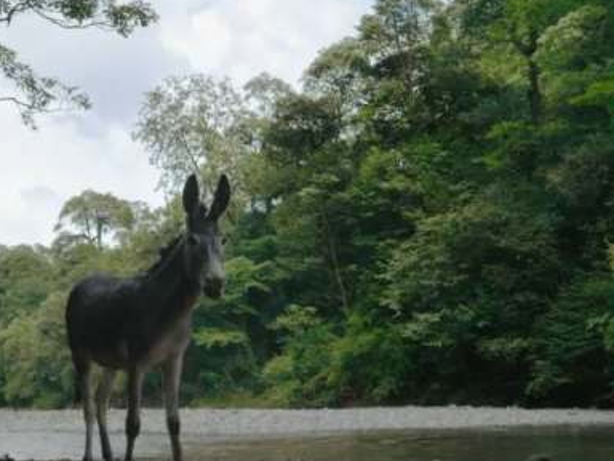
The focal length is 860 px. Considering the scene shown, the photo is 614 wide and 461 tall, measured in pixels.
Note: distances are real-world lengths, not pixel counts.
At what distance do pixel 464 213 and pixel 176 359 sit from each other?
2773cm

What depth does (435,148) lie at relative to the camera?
44.9 m

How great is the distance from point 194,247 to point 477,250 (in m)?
28.0

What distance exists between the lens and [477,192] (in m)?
40.3

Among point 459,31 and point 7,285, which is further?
point 7,285

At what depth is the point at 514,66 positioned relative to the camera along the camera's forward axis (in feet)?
150

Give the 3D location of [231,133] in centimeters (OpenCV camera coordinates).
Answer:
(-522, -662, 5879)

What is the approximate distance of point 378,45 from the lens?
49.6 m

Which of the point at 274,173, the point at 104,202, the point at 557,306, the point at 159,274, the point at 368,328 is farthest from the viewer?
the point at 104,202

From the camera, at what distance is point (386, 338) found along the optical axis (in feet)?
133

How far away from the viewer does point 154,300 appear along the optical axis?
9562 mm

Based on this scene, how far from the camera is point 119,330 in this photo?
10.2m

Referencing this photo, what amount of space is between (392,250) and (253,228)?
61.8ft

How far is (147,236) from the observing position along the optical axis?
54572 mm

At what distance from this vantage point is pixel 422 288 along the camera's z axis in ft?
124

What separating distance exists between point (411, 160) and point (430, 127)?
13.9 feet

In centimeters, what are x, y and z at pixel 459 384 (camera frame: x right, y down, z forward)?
(648, 660, 3761)

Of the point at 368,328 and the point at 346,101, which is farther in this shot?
the point at 346,101

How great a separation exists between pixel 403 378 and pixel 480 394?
4.62 meters

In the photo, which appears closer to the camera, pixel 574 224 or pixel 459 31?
pixel 574 224

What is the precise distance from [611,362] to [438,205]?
13676 mm

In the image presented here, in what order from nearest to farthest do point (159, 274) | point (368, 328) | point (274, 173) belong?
point (159, 274), point (368, 328), point (274, 173)

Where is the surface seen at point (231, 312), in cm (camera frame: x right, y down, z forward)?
(-488, 527, 5498)
